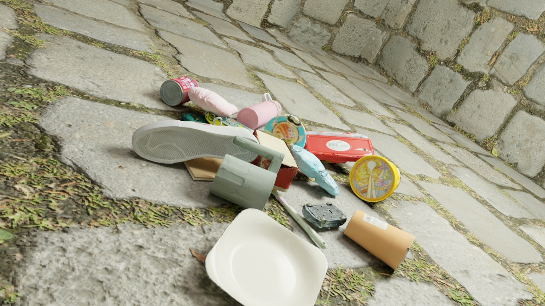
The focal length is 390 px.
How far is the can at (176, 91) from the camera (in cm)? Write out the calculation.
Edges: (160, 86), (198, 86)
Actual size: about 9.7 cm
Size in the image = 198 - 160 = 38 px
Distance = focal length * actual size / size in the image = 390 * 9.7 / 38 = 99.6 cm
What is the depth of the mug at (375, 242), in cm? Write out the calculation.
Edges: (347, 223), (407, 253)
Actual size: about 13.4 cm
Size in the image = sqrt((407 - 347)^2 + (253 - 223)^2) = 67 px
Distance = focal length * actual size / size in the image = 390 * 13.4 / 67 = 78.0 cm
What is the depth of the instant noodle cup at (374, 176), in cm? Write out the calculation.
Edges: (349, 178), (400, 178)
Actual size: about 13.5 cm
Size in the image = 400 - 349 = 51 px
Distance = focal length * actual size / size in the image = 390 * 13.5 / 51 = 103.2 cm
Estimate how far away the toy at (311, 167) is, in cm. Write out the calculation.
Edges: (289, 147), (338, 190)
Actual size: about 15.5 cm
Size in the image = sqrt((338 - 289)^2 + (190 - 147)^2) = 65 px
Distance = focal length * actual size / size in the image = 390 * 15.5 / 65 = 93.0 cm
